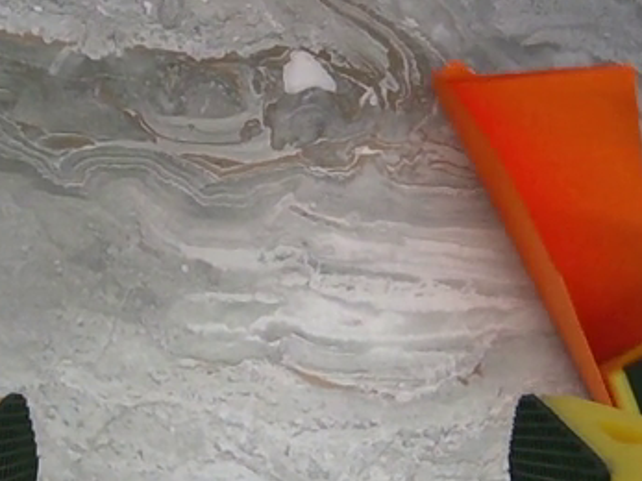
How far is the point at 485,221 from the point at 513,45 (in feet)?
0.279

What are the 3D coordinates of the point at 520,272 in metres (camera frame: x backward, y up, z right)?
(-0.296, -0.012, 0.078)

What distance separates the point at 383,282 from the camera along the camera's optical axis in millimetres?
271

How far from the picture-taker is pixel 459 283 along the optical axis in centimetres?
28.4

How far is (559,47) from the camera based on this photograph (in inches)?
13.08

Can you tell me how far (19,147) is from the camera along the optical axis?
0.227 m

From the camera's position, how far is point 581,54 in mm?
336

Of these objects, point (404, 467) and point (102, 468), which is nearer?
point (102, 468)

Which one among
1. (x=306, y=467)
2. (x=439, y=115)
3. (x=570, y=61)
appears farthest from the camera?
(x=570, y=61)

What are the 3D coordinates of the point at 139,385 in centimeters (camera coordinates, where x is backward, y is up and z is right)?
(-22.9, -4.5, -5.7)

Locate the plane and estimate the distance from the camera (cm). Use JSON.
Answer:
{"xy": [568, 200], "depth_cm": 26.7}

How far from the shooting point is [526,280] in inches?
11.68

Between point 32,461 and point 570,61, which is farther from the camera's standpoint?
point 570,61

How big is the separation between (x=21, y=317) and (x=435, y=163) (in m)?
0.164

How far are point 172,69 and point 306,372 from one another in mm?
116

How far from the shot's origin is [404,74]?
294 millimetres

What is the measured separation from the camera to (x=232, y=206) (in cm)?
25.3

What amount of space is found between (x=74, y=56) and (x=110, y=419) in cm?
12.1
